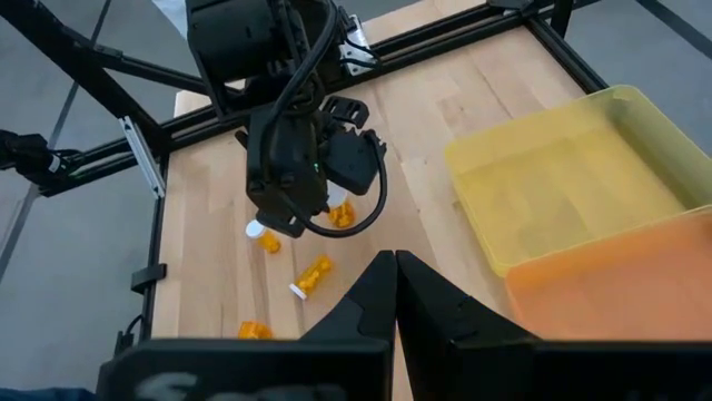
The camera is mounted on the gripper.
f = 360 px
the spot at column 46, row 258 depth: 1868 millimeters
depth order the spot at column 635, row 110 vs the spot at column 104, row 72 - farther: the spot at column 104, row 72
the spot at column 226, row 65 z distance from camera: 261 millimeters
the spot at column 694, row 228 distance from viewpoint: 378 millimeters
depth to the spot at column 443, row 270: 457 millimeters
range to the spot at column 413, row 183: 536 millimeters
